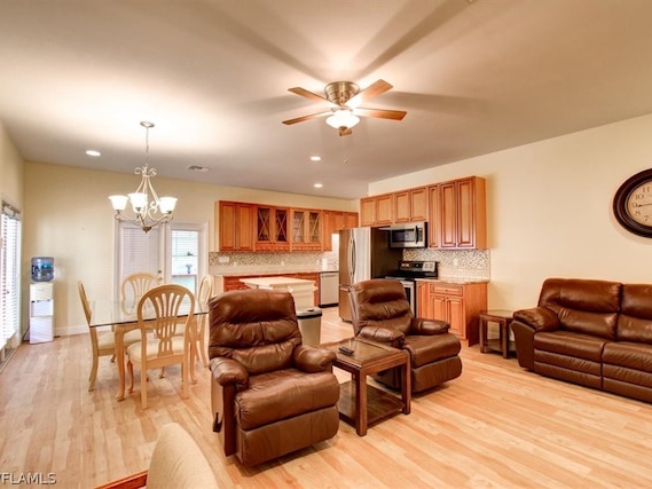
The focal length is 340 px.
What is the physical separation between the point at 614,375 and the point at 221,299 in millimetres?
3645

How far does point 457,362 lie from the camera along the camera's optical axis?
3.39 metres

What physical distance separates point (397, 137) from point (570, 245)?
258cm

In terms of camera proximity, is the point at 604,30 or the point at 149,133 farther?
the point at 149,133

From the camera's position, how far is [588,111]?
3436 millimetres

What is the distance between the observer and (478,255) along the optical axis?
202 inches

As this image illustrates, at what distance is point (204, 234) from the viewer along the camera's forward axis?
701 centimetres

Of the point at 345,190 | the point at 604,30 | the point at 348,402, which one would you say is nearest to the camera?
the point at 604,30

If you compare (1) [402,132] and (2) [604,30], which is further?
(1) [402,132]

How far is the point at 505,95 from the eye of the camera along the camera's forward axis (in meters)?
3.08

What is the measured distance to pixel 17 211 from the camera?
4943mm

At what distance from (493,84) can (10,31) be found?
3.55 meters

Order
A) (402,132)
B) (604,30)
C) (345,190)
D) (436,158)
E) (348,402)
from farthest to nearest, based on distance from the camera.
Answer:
1. (345,190)
2. (436,158)
3. (402,132)
4. (348,402)
5. (604,30)

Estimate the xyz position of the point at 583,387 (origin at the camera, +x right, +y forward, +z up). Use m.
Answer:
(2.59, 3.26, -1.44)

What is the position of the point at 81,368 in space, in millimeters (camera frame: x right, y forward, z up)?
(-2892, 4155, -1473)

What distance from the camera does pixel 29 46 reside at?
2437mm

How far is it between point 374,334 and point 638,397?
243 centimetres

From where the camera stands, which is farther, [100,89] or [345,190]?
[345,190]

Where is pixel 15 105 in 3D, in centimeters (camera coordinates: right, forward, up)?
(-299, 341, 134)

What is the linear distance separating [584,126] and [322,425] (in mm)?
4351

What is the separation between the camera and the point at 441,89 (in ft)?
9.77

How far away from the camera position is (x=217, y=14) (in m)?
2.09

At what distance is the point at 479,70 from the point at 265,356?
2879 millimetres
